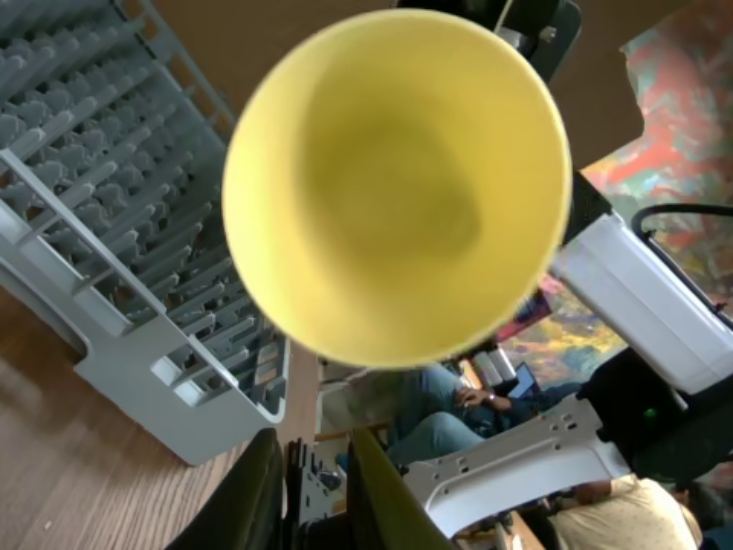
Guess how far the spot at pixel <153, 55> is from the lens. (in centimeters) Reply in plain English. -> The spot at pixel <153, 55> lies at roughly 69.1cm from the camera.
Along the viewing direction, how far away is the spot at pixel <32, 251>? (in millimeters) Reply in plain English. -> Measured from the camera, the spot at pixel <32, 251> is 336mm away.
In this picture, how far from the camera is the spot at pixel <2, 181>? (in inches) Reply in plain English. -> Relative to the camera, the spot at pixel <2, 181> sits at a depth of 12.2in.
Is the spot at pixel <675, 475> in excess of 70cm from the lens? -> no
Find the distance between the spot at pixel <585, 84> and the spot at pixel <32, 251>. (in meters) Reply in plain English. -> Measured point to point, the spot at pixel <585, 84> and the spot at pixel <32, 251> are 0.811m apart.
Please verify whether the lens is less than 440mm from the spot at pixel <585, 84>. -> no
